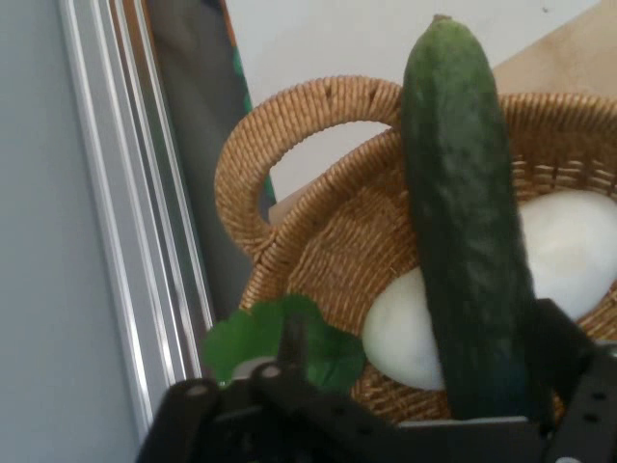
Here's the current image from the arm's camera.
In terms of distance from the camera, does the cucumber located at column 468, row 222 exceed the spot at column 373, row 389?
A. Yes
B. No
B.
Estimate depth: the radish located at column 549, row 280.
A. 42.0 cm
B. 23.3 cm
B.
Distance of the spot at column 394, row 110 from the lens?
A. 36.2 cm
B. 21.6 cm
B.
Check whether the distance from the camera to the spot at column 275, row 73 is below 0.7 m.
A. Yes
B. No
A.
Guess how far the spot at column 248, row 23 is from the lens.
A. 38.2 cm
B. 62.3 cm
A.
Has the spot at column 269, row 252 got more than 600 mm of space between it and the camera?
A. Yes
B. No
B.
